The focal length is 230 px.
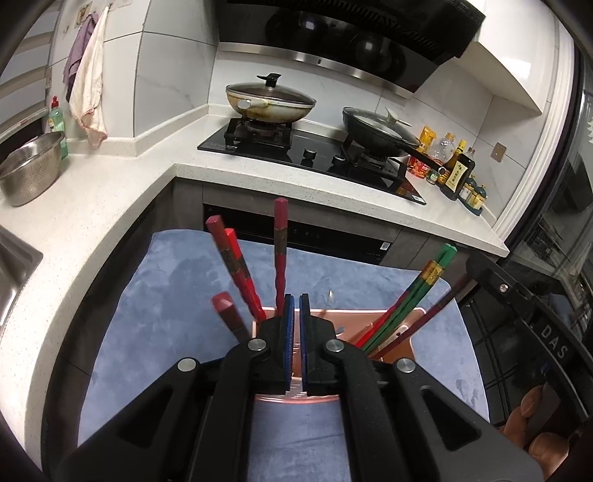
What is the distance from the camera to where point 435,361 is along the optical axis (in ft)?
1.070

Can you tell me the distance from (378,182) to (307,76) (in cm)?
60.5

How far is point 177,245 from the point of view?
385mm

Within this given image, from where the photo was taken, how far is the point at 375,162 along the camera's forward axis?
31.16 inches

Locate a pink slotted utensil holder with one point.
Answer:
[336, 320]

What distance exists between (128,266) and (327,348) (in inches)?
18.69

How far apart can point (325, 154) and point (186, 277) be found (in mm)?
626

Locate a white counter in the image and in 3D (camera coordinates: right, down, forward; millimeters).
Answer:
[111,208], at (-358, -63, 329)

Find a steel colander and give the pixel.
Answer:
(30, 171)

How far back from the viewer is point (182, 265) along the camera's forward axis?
1.175 ft

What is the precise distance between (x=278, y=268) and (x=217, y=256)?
0.263 metres

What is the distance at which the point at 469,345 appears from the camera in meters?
0.365

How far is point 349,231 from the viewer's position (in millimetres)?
663

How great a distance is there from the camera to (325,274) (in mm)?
427

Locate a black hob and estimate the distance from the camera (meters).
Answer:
(308, 156), 0.658 meters

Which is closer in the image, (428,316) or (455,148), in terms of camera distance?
(428,316)

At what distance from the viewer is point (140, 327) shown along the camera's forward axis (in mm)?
257

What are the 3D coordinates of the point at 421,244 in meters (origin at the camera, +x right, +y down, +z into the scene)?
(0.425, 0.011, 0.696)

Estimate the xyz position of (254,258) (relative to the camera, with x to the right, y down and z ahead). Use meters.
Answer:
(-0.079, 0.032, 0.414)

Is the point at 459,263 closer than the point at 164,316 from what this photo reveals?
No

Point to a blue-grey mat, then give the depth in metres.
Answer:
(178, 282), 0.333 metres

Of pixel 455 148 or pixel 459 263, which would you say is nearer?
pixel 459 263
